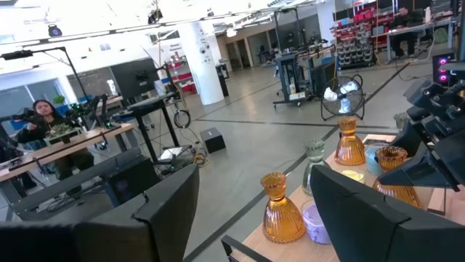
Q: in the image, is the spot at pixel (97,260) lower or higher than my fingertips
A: Lower
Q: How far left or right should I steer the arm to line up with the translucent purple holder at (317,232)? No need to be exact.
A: 10 centimetres to the right
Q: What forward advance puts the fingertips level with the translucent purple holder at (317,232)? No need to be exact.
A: About 15 centimetres
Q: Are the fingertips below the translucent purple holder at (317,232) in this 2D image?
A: No
